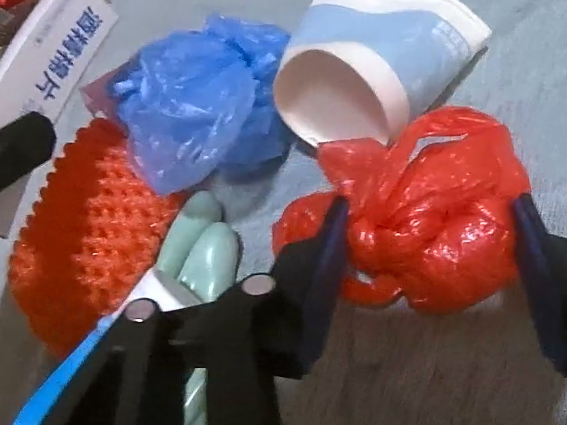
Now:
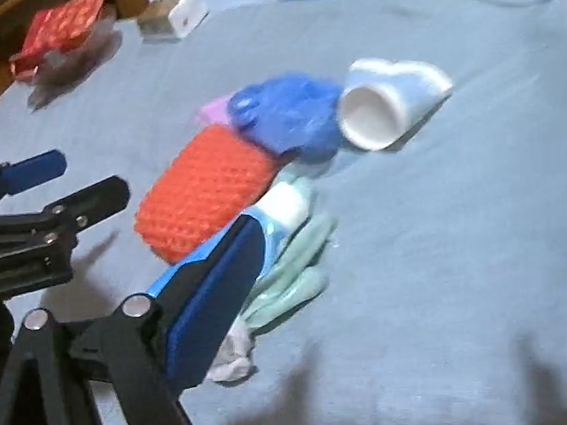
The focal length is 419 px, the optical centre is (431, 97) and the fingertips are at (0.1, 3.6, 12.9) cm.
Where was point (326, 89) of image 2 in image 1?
[268, 46]
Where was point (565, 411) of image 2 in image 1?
out of view
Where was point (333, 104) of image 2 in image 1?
[264, 81]
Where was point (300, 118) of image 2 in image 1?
[202, 117]
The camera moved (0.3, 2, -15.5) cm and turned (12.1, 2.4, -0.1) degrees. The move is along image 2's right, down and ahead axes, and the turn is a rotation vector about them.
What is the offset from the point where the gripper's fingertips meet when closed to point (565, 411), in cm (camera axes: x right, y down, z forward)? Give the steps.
Same point in image 1: out of view, so can't triangulate
Depth by eye ≈ 13.9 cm
Right of the camera ≈ 5.9 cm
Down from the camera ≈ 13.9 cm
Offset = (right, down, depth) - fingertips = (5.9, 13.9, 13.9) - (0.1, 3.6, 12.9) = (5.8, 10.3, 1.0) cm
Between the fingers? no
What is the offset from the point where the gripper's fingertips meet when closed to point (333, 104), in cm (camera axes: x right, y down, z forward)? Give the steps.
Same point in image 1: (264, 81)
Lens distortion: small
Corrected for the turn = (264, 81) rotated by (-12.1, -2.4, 0.1) degrees = (241, 170)
Shift in x = 241 - 333 = -92 px
Pixels from centre = 241 - 431 = -190 px
Depth = (focal length * move right - pixels from centre * move ahead) / shift = (419 * 0.3 - (-190) * (-15.5)) / (-92) = (125.7 - 2945) / (-92) = -2819.3 / (-92) = 30.6 cm
Right of the camera ≈ -7.3 cm
Down from the camera ≈ 0.5 cm
Offset = (right, down, depth) - fingertips = (-7.3, 0.5, 30.6) - (0.1, 3.6, 12.9) = (-7.4, -3.1, 17.7) cm
Between the fingers? no
